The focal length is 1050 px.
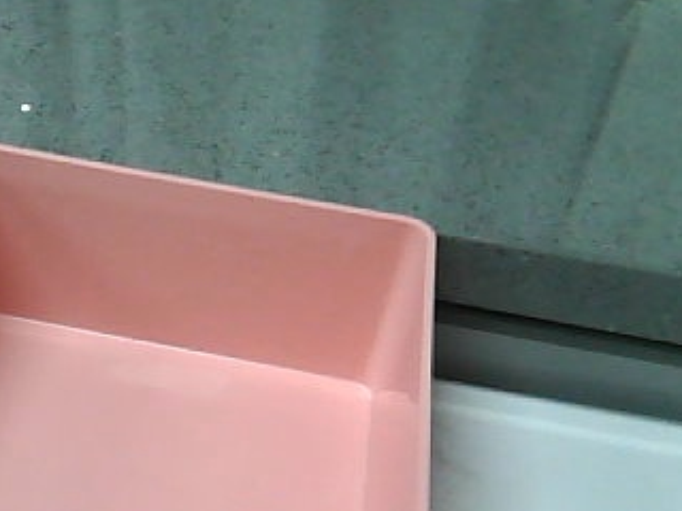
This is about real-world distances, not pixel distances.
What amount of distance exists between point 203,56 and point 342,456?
271 millimetres

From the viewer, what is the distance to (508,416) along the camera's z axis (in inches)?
22.23

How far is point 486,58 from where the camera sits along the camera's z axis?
0.71m

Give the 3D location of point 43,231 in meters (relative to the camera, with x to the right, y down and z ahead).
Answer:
(-0.149, -0.013, 0.515)

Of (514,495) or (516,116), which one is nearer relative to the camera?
(514,495)

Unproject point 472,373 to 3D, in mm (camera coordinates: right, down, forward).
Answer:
(70, 64, 578)

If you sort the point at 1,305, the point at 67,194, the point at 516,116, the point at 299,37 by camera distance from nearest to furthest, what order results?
the point at 67,194
the point at 1,305
the point at 516,116
the point at 299,37

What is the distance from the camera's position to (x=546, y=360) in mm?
569

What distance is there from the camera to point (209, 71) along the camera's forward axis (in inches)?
24.69

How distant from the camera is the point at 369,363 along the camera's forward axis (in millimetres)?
547

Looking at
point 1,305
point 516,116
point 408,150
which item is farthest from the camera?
point 516,116

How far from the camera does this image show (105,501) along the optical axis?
0.45 metres

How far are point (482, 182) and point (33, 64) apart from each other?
0.856ft

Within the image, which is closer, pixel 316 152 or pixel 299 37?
pixel 316 152

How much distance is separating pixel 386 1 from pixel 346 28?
7.1 centimetres

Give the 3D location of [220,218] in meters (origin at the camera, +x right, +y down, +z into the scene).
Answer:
(-0.058, -0.018, 0.506)

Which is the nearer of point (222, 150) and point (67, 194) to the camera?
point (67, 194)

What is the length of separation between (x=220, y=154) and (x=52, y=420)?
0.535 ft

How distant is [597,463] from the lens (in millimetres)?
546

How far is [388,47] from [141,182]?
258 millimetres

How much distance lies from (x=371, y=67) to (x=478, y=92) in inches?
2.63

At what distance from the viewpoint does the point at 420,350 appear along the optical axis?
0.44 m

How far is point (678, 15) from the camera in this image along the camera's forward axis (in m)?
0.84
